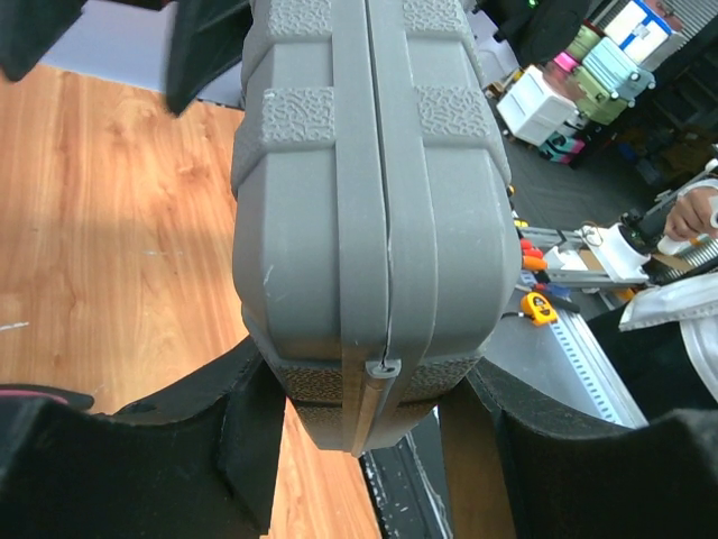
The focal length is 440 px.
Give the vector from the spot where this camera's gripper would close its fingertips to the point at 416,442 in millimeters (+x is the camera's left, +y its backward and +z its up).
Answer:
(-59, -353, -176)

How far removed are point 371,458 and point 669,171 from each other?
4.925 metres

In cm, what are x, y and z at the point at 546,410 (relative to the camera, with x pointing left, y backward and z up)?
(-3.1, -7.5, -2.4)

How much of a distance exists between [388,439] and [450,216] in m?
0.082

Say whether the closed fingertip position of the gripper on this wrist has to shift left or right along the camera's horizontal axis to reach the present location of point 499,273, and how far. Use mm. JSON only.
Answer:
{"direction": "right", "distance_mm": 21}

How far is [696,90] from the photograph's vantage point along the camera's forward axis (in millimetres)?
3634

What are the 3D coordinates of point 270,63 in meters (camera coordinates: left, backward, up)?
(0.016, -0.075, 0.036)

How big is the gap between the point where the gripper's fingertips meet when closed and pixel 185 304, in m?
0.366

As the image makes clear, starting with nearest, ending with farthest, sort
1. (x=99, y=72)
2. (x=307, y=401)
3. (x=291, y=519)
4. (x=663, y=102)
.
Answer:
(x=307, y=401)
(x=291, y=519)
(x=99, y=72)
(x=663, y=102)

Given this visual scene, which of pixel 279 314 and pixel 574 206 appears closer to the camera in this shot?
pixel 279 314

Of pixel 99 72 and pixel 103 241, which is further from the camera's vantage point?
pixel 99 72

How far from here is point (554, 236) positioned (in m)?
0.967

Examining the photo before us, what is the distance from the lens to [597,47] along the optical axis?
346.9 centimetres

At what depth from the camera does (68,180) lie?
47.6cm

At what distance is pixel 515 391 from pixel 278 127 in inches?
2.60

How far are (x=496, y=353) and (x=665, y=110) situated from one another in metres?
4.261

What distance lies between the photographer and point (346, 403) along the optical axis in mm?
93

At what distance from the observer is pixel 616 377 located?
792 millimetres

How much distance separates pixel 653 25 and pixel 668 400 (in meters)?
3.461

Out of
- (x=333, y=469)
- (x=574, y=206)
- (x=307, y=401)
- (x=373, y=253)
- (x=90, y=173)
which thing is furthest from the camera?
(x=574, y=206)

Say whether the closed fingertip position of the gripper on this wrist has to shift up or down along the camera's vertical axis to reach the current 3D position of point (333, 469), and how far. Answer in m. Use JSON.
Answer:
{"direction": "down", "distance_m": 0.179}

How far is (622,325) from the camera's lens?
966mm

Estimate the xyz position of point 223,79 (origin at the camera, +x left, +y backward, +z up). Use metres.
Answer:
(0.238, -0.728, 0.325)

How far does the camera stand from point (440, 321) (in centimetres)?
6.7

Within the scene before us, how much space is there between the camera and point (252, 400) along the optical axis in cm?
8.9

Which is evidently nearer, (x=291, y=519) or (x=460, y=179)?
(x=460, y=179)

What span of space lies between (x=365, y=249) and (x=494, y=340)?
663 mm
